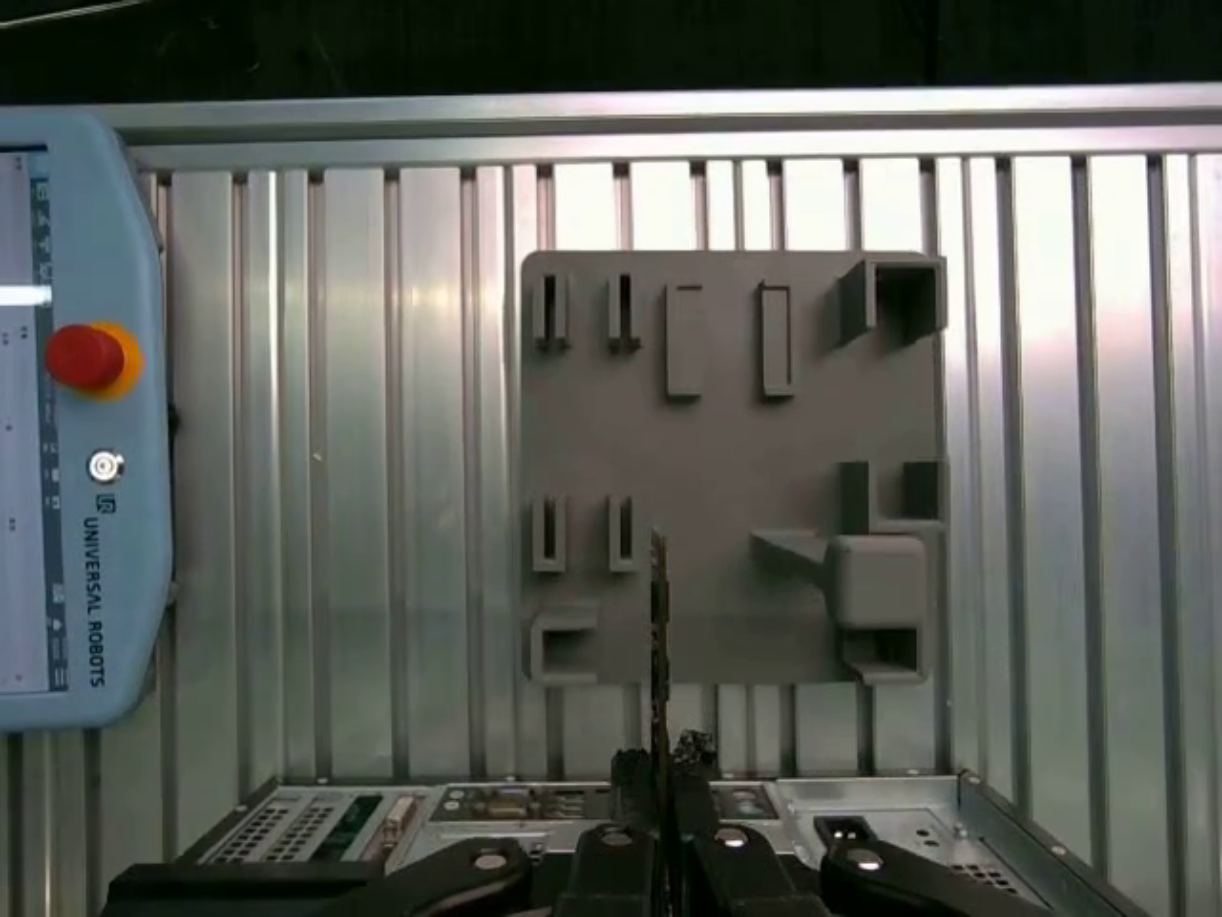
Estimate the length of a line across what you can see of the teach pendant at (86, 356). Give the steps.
True size: about 29.0 cm
Endpoints: (86, 113), (86, 726)
Size in pixels = 726 - 113 = 613 px
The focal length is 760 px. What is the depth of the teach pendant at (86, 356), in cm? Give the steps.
Distance = focal length * true size / size in pixels = 760 * 29.0 / 613 = 36.0 cm
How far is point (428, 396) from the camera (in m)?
0.39
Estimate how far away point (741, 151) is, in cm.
38.8
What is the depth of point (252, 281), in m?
0.39
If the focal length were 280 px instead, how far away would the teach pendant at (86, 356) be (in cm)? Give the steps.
Distance = focal length * true size / size in pixels = 280 * 29.0 / 613 = 13.2 cm
